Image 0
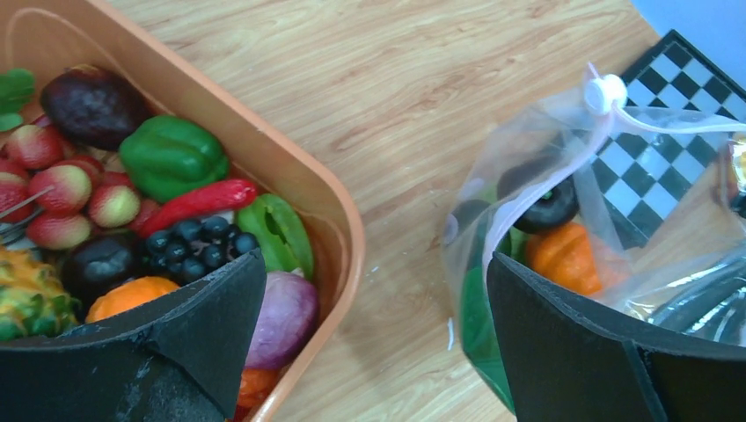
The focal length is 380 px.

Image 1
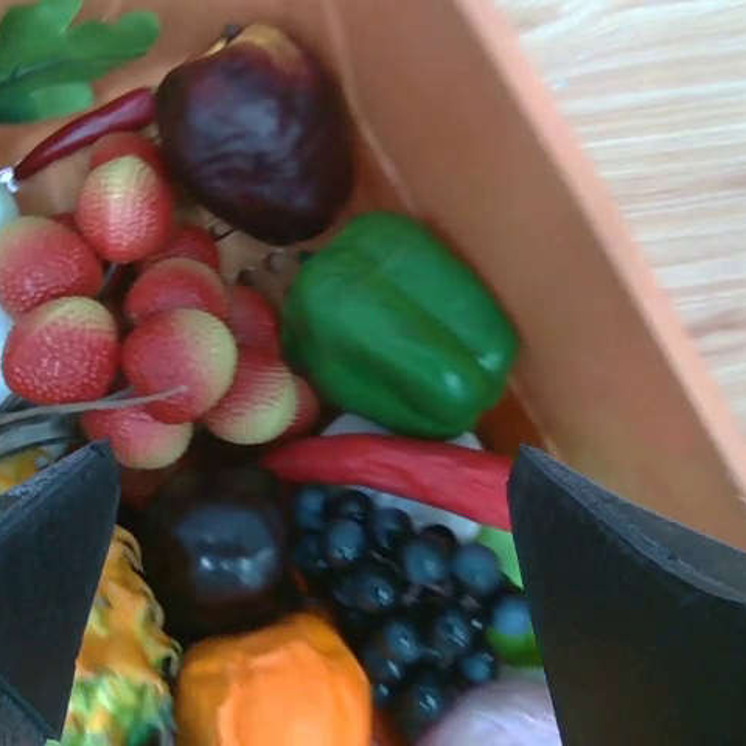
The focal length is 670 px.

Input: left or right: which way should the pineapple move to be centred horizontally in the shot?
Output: Right.
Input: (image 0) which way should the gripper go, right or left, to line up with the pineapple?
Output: Left.
